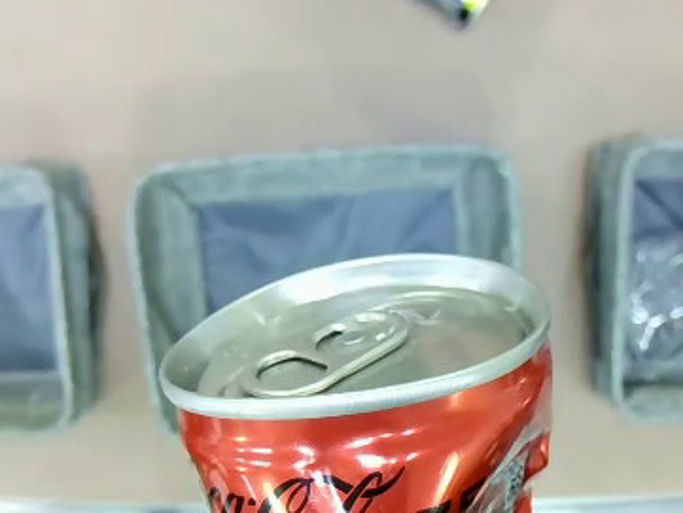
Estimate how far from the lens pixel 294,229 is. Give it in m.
0.577 m or so.
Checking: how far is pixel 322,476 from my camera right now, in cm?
That's 9.5 cm.
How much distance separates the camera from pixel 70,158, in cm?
Looks like 58.3 cm.
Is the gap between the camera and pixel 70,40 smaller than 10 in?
No
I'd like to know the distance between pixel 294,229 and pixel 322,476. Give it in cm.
Roughly 48.7 cm.
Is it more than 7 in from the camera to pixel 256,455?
No
